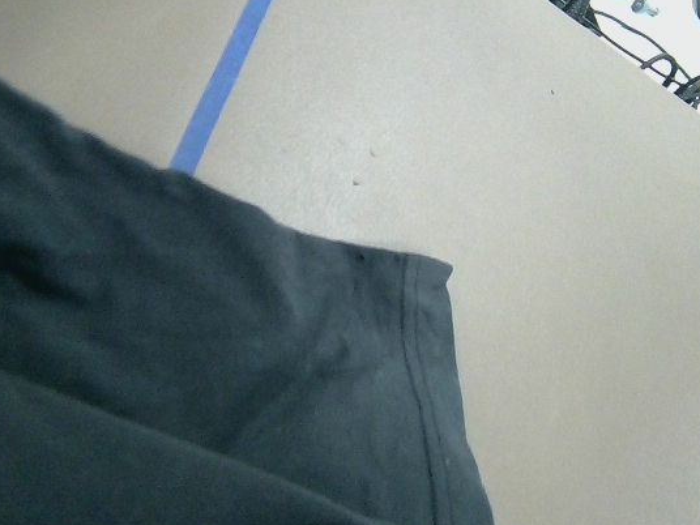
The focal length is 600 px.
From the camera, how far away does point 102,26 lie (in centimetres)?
24.2

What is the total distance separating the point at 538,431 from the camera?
0.283 m

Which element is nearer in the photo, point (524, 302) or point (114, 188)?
point (114, 188)

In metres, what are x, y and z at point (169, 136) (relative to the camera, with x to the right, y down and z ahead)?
(-0.073, -0.051, 0.241)

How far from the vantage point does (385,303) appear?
263mm

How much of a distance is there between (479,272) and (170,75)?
6.66 inches

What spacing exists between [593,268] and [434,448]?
0.514 feet

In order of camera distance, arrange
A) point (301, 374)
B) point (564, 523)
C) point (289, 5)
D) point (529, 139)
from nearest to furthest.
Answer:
point (301, 374), point (564, 523), point (289, 5), point (529, 139)

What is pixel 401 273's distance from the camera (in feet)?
0.895

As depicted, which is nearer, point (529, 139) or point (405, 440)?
point (405, 440)

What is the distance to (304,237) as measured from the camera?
0.254 meters

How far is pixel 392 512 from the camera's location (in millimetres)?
228

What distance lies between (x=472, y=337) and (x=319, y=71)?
0.481ft

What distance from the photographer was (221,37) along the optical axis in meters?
0.269

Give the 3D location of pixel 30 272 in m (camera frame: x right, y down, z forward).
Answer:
(-0.101, 0.003, 0.190)

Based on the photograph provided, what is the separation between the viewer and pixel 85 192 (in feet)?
0.678

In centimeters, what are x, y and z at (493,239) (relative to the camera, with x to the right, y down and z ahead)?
(7.3, -1.2, 31.0)

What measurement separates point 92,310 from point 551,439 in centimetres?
21.0

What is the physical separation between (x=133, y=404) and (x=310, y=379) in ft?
0.214

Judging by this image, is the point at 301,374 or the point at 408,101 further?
the point at 408,101

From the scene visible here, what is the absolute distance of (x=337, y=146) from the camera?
0.280 meters

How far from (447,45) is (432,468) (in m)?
0.231

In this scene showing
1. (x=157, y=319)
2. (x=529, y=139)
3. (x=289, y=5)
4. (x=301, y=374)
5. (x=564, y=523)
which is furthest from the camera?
(x=529, y=139)
